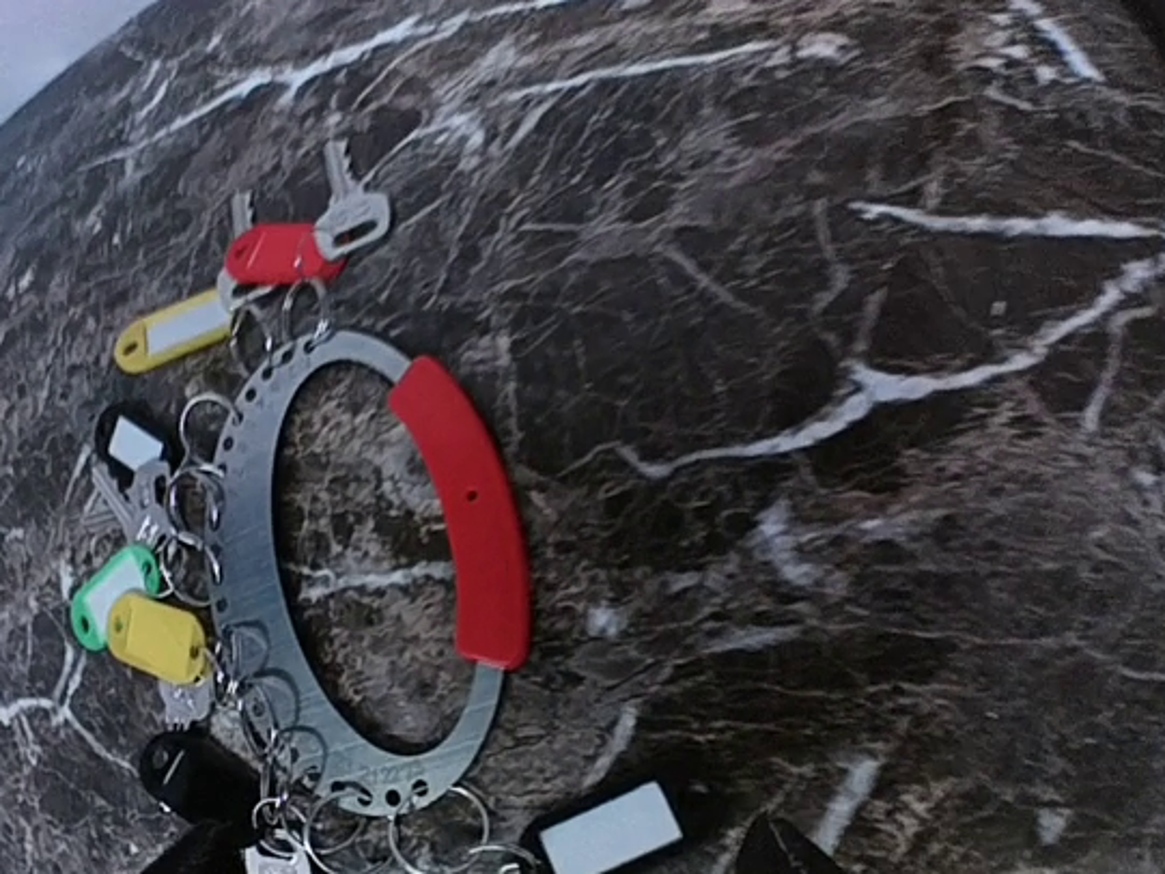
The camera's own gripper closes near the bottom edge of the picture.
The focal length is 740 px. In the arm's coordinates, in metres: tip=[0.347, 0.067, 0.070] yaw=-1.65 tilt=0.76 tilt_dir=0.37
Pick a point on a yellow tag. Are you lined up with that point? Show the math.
Yellow tag: at (151, 636)
Going straight down, the gripper lands at: (603, 791)
Offset right in the picture ≈ -0.138 m
Offset up in the picture ≈ 0.034 m
Picture right, in the arm's axes = (cos(yaw), sin(yaw)) = (cos(-1.65), sin(-1.65)) = (-0.079, -0.997)
Picture up, in the arm's axes = (-sin(yaw), cos(yaw)) = (0.997, -0.079)
Move = offset right · picture right + offset up · picture up = -0.138 · (-0.079, -0.997) + 0.034 · (0.997, -0.079) = (0.045, 0.135) m
Target = tip + move = (0.347, 0.067) + (0.045, 0.135) = (0.392, 0.202) m
Length of the move = √(0.045² + 0.135²) = 0.142 m
Lined up (within 0.02 m)? 0.142 ≥ 0.02, so no
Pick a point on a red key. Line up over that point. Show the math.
Red key: at (276, 255)
Going straight down, the gripper lands at: (603, 791)
Offset right in the picture ≈ -0.097 m
Offset up in the picture ≈ 0.152 m
Picture right, in the arm's axes = (cos(yaw), sin(yaw)) = (cos(-1.65), sin(-1.65)) = (-0.079, -0.997)
Picture up, in the arm's axes = (-sin(yaw), cos(yaw)) = (0.997, -0.079)
Move = offset right · picture right + offset up · picture up = -0.097 · (-0.079, -0.997) + 0.152 · (0.997, -0.079) = (0.159, 0.085) m
Target = tip + move = (0.347, 0.067) + (0.159, 0.085) = (0.506, 0.152) m
Length of the move = √(0.159² + 0.085²) = 0.180 m
Lined up to begin with (within 0.02 m)? 0.180 ≥ 0.02, so no
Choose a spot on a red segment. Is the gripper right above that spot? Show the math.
Red segment: at (448, 431)
Going straight down, the gripper lands at: (603, 791)
Offset right in the picture ≈ -0.037 m
Offset up in the picture ≈ 0.085 m
Picture right, in the arm's axes = (cos(yaw), sin(yaw)) = (cos(-1.65), sin(-1.65)) = (-0.079, -0.997)
Picture up, in the arm's axes = (-sin(yaw), cos(yaw)) = (0.997, -0.079)
Move = offset right · picture right + offset up · picture up = -0.037 · (-0.079, -0.997) + 0.085 · (0.997, -0.079) = (0.088, 0.030) m
Target = tip + move = (0.347, 0.067) + (0.088, 0.030) = (0.435, 0.097) m
Length of the move = √(0.088² + 0.030²) = 0.093 m
Lined up (within 0.02 m)? 0.093 ≥ 0.02, so no
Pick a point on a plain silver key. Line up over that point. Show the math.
Plain silver key: at (358, 220)
Going straight down, the gripper lands at: (603, 791)
Offset right in the picture ≈ -0.068 m
Offset up in the picture ≈ 0.157 m
Picture right, in the arm's axes = (cos(yaw), sin(yaw)) = (cos(-1.65), sin(-1.65)) = (-0.079, -0.997)
Picture up, in the arm's axes = (-sin(yaw), cos(yaw)) = (0.997, -0.079)
Move = offset right · picture right + offset up · picture up = -0.068 · (-0.079, -0.997) + 0.157 · (0.997, -0.079) = (0.162, 0.055) m
Target = tip + move = (0.347, 0.067) + (0.162, 0.055) = (0.509, 0.122) m
Length of the move = √(0.162² + 0.055²) = 0.171 m
Lined up to begin with (within 0.02 m)? 0.171 ≥ 0.02, so no
